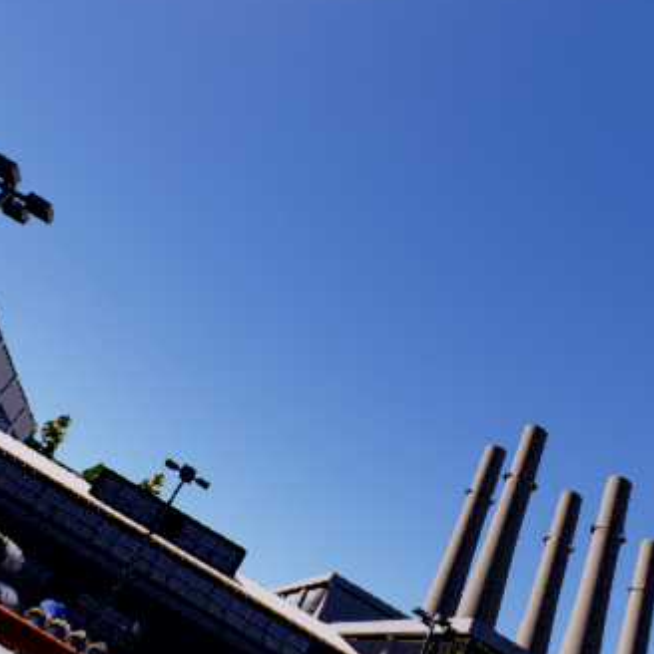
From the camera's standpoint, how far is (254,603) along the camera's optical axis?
3808 centimetres

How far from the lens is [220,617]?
37.4 meters

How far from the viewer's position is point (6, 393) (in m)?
53.3

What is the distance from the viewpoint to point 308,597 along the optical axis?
67.4 m

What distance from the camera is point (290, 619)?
38.3m

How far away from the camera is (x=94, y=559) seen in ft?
120

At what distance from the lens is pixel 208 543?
137 feet

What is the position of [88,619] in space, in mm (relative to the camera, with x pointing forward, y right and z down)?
(35367, -13416, 16309)

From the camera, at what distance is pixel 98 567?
3642 cm

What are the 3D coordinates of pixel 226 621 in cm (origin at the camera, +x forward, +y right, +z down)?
(3739, -602, 1724)

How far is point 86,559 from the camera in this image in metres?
36.4
